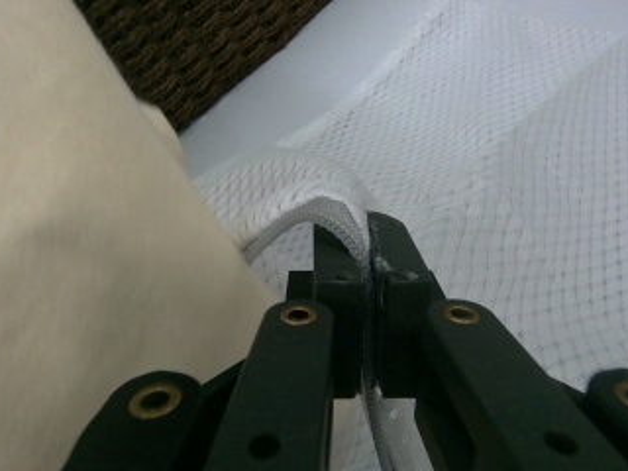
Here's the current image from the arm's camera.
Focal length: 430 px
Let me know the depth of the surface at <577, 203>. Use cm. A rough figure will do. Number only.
21
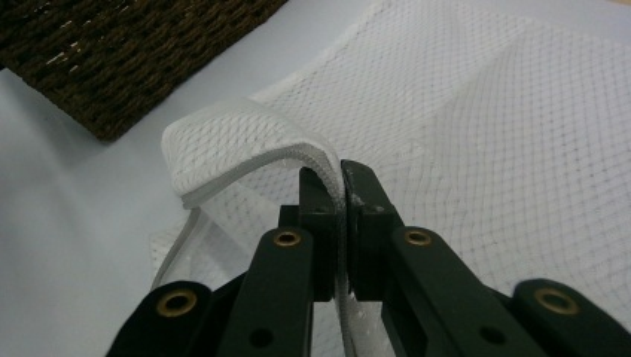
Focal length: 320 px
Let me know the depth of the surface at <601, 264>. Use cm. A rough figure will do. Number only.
16
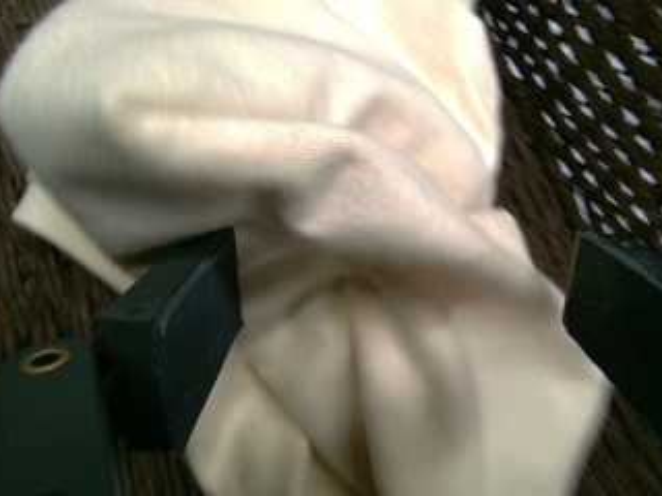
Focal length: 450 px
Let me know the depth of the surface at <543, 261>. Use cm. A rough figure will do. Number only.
21
